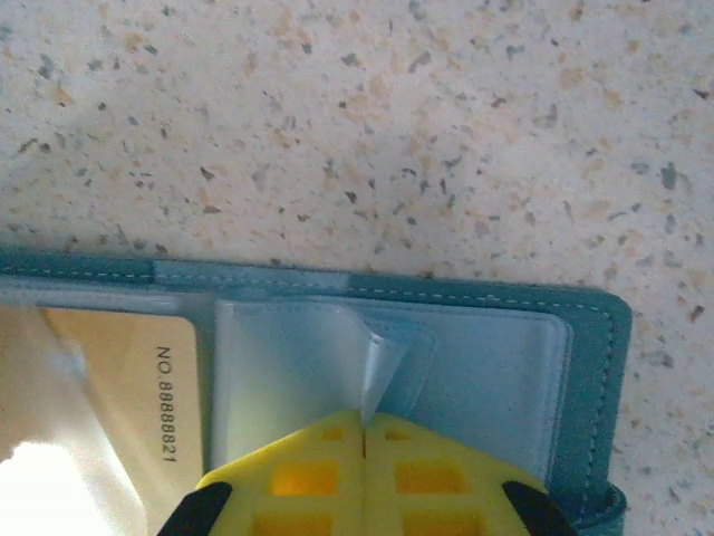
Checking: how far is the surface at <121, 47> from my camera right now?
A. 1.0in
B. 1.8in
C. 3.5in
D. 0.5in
C
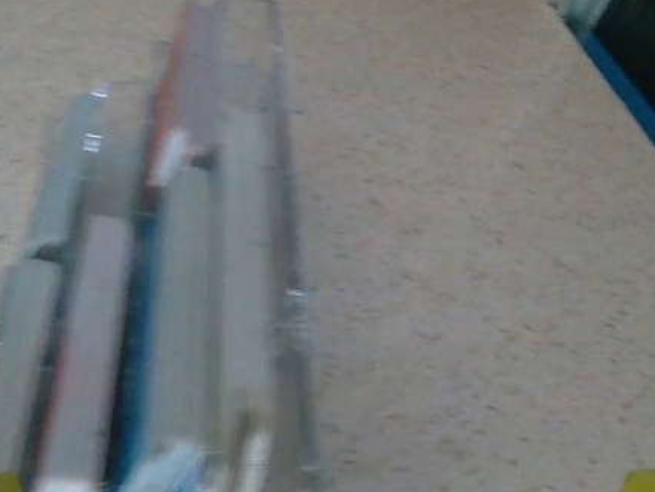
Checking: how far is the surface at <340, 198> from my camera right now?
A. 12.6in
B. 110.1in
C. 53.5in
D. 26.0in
A
